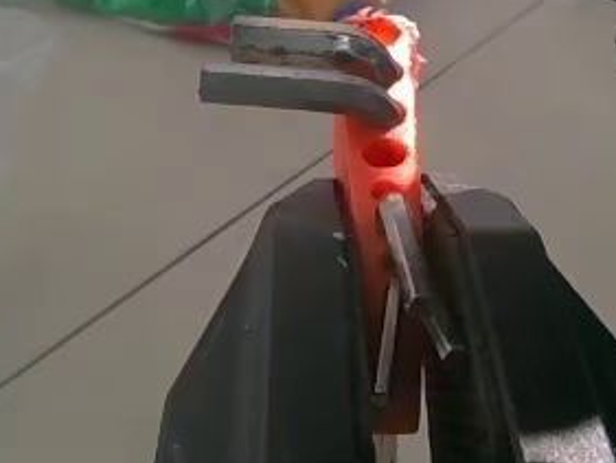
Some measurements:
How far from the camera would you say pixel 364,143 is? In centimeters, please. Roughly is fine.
9cm
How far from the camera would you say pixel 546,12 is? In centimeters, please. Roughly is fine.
61cm
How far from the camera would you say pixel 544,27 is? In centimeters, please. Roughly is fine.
59cm
